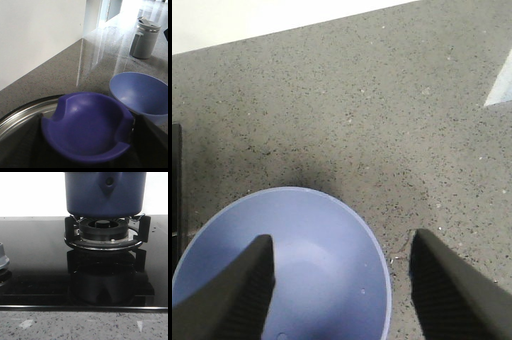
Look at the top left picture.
Prompt: In the actual world, the light-blue bowl at x=143, y=93 is how far from the grey lidded mug at x=145, y=38? (in cm)
Response: 25.2

Prompt: Please determine how far apart pixel x=162, y=53 and pixel x=115, y=16 are. (in cm)
Response: 52.4

Prompt: Judging by depth only, is the grey lidded mug at x=145, y=38 nearer to the viewer than pixel x=154, y=119?
Response: No

Prompt: How far into the scene is pixel x=91, y=145, counting from the camera? (in cm)
Response: 10.8

Prompt: What distance is pixel x=70, y=150 from the camera at? (in cm)
Response: 10.3

